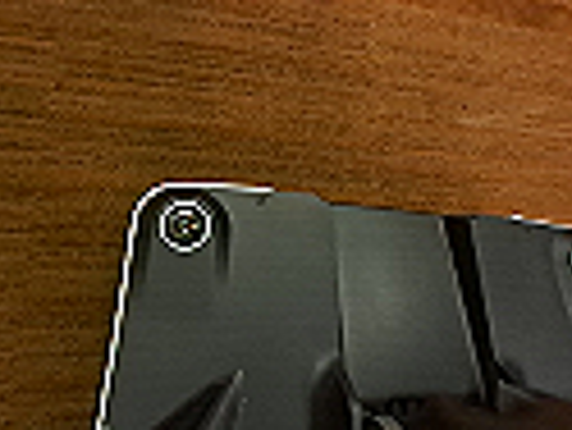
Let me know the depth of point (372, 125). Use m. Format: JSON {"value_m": 0.854}
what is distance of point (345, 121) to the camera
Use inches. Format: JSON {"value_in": 33.0}
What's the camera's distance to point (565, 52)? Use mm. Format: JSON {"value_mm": 1018}
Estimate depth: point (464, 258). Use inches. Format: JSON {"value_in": 21.2}
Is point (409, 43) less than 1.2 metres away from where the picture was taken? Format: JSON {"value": true}
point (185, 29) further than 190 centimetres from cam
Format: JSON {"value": false}
